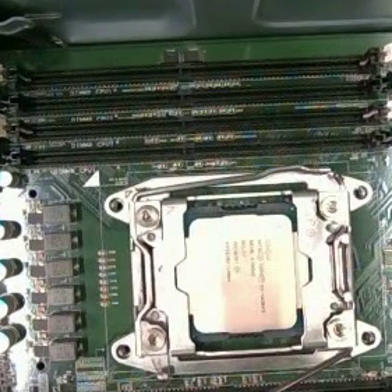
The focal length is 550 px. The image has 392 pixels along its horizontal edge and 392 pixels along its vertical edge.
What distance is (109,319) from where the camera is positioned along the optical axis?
21.4 centimetres

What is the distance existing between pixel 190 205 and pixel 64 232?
0.158ft

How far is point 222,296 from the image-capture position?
0.20 meters

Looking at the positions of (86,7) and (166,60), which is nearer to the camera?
(86,7)

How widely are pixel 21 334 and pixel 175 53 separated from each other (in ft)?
0.40

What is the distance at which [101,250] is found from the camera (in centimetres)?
21.5

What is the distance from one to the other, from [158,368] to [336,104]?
122 millimetres

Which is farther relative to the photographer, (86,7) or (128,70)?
(128,70)

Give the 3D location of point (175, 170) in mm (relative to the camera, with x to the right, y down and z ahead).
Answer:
(-8, -10, 214)

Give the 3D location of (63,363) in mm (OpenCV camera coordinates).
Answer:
(-51, 64, 214)

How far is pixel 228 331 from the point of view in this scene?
20.4 cm

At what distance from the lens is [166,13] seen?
19.5 centimetres

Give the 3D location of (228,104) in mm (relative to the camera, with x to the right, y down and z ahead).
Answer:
(13, -35, 213)

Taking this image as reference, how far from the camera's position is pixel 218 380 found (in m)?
0.21

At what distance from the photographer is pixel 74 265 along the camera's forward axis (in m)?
0.21

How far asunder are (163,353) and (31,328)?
52 millimetres

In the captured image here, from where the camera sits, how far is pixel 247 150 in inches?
8.30

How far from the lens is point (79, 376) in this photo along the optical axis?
214 millimetres

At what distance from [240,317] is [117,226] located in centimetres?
5.8

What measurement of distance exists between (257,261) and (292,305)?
2.1 centimetres

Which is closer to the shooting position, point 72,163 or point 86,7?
point 86,7
